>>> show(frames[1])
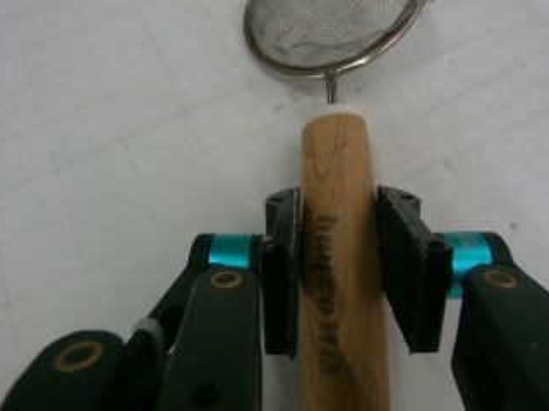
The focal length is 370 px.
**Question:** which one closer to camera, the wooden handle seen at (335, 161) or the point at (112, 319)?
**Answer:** The wooden handle seen at (335, 161).

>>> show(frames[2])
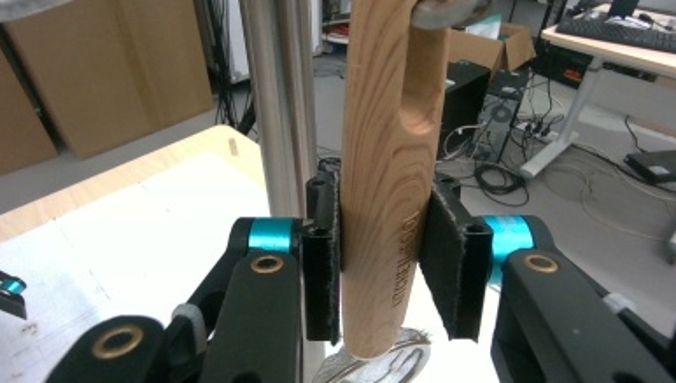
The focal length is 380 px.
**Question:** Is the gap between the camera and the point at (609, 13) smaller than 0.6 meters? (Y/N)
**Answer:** N.

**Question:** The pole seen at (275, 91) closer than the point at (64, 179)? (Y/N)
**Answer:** Y.

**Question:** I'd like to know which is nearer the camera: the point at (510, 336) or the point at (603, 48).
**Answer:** The point at (510, 336).

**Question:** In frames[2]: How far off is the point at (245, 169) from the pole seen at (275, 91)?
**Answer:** 0.597 meters.

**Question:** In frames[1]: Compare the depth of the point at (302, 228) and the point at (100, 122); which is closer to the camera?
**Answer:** The point at (302, 228).

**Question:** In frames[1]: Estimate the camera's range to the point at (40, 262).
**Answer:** 0.121 meters.

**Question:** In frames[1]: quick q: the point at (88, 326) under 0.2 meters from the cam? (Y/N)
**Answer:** Y.

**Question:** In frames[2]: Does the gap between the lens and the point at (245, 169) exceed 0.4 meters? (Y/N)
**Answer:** Y.

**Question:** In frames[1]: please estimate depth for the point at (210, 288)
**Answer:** 0.064 meters.

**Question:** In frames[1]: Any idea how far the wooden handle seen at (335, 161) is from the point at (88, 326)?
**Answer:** 0.086 meters.

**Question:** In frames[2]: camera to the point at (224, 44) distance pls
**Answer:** 1.323 meters.

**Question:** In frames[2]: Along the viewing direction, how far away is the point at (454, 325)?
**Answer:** 0.083 meters.

